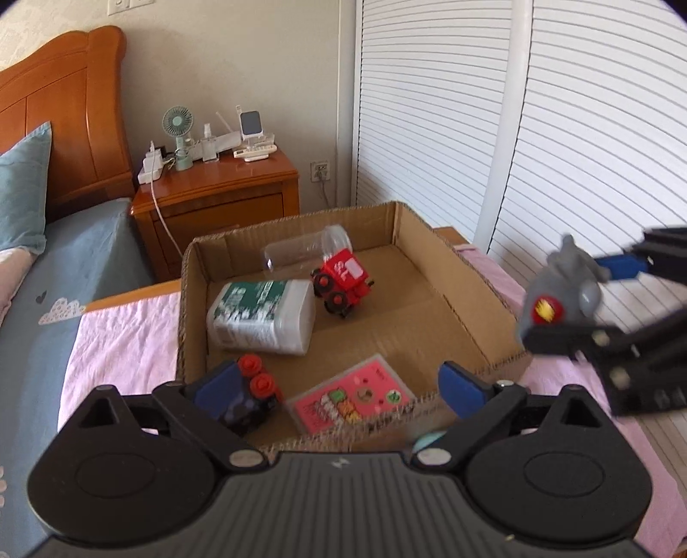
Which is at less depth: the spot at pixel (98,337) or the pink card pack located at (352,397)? pink card pack located at (352,397)
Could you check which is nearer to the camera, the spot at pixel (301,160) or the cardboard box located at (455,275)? cardboard box located at (455,275)
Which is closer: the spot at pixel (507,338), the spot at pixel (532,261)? spot at pixel (507,338)
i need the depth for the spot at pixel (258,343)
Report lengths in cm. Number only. 25.3
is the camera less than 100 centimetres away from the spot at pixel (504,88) Yep.
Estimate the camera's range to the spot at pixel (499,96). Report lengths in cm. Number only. 50.4
